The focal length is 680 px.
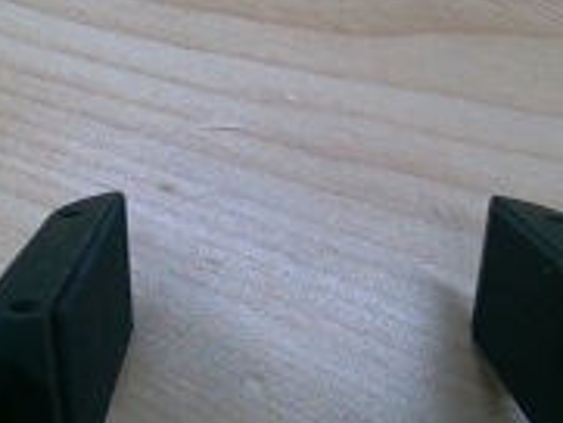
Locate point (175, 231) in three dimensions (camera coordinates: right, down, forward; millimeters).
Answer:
(-18, 3, 114)

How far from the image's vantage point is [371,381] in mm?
103

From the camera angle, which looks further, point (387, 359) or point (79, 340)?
point (387, 359)

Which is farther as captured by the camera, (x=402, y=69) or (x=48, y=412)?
(x=402, y=69)

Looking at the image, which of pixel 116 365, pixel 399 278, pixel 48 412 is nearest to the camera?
pixel 48 412

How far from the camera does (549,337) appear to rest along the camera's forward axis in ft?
0.258

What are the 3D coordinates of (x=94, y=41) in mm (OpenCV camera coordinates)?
(-38, -34, 135)

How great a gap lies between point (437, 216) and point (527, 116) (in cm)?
3.0

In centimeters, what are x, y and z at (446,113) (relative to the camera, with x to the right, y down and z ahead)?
(3.1, -1.8, 13.0)

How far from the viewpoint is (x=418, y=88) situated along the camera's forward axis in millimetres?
132

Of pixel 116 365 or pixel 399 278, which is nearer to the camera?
pixel 116 365

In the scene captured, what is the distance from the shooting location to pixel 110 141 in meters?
0.123

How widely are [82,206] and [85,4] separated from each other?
0.230 ft

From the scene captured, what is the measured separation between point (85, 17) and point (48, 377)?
0.313 ft

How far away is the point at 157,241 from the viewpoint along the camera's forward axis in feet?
0.371

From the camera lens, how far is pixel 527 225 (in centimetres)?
8.6

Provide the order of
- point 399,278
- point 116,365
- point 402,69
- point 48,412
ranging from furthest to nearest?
point 402,69 > point 399,278 > point 116,365 > point 48,412

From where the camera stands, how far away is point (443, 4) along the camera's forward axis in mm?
145

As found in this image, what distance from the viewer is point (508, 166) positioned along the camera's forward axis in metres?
0.124

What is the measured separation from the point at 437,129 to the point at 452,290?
33 millimetres

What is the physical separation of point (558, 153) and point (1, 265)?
0.100 metres

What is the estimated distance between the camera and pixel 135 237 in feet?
0.372
